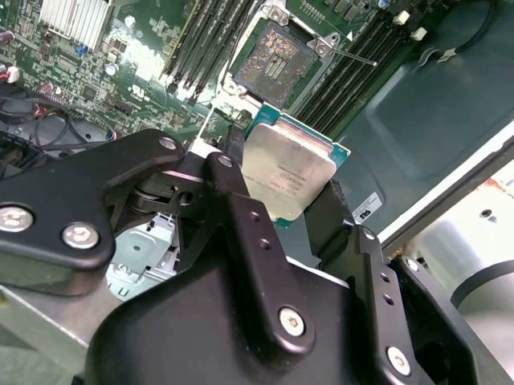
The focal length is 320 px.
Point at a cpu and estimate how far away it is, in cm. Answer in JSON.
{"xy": [291, 172], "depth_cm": 14.4}
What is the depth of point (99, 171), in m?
0.079
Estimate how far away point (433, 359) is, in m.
0.090
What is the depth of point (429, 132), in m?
0.214
